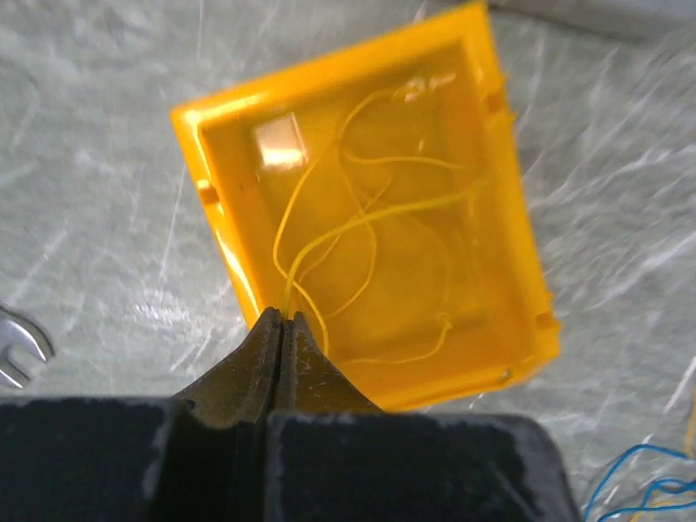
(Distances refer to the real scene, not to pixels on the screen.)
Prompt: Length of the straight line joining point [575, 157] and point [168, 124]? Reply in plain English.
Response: The distance is about 21.7 centimeters.

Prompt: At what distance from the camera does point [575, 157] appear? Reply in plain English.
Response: That's 25.9 centimeters.

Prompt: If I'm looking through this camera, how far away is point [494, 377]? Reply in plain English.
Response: The camera is 23.8 centimeters from point [494, 377].

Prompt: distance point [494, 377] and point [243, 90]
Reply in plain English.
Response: Best guess: 17.7 centimeters.

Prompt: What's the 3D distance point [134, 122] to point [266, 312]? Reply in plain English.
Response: The distance is about 16.5 centimeters.

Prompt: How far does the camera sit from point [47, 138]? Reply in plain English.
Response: The camera is 24.2 centimeters from point [47, 138].

